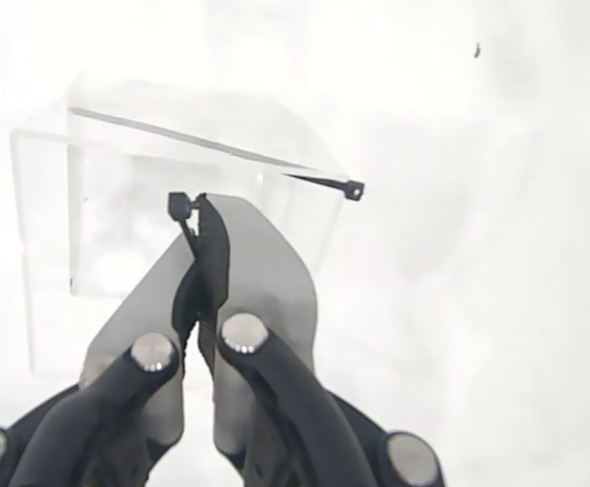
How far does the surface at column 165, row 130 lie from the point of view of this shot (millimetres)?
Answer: 148 mm
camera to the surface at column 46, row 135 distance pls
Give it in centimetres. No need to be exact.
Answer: 14 cm
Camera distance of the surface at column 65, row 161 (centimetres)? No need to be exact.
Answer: 15 cm
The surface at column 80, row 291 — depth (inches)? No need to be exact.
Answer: 7 in
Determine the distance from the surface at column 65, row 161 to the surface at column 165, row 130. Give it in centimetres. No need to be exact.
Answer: 4 cm
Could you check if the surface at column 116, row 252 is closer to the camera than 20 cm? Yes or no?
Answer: Yes
